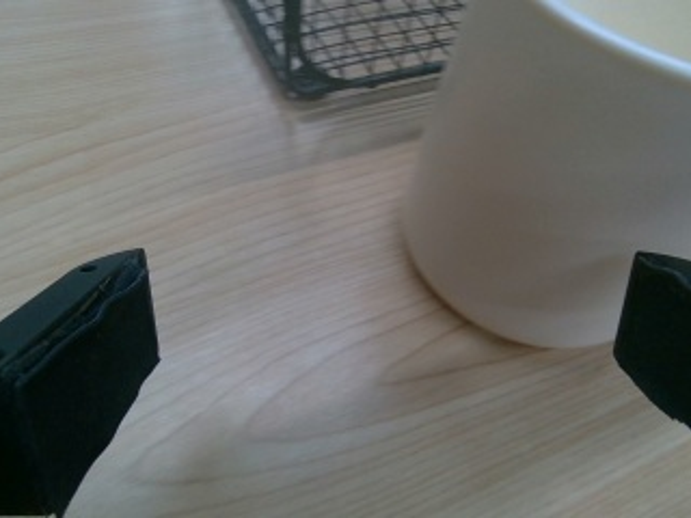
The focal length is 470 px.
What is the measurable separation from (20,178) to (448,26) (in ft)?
0.637

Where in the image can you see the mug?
[614, 162]

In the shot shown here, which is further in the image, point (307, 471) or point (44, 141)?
point (44, 141)

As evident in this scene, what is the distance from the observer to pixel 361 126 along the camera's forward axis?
0.619 ft

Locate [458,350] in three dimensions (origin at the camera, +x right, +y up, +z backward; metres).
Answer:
(0.035, -0.028, -0.146)

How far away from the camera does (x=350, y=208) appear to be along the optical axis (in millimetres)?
168

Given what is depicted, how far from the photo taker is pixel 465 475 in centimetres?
12.7

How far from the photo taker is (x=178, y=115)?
184mm

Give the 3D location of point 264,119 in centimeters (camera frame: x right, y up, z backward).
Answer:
(-3.2, 5.6, -18.7)

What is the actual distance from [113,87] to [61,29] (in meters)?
0.052

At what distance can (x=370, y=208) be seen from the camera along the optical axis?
169mm

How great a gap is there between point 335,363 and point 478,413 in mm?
44

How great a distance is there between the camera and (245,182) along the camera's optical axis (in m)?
0.170

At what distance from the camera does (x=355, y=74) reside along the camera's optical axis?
0.200 m

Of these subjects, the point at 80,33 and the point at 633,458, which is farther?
the point at 80,33

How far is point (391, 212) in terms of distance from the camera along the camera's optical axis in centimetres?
16.9

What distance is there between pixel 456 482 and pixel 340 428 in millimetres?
34
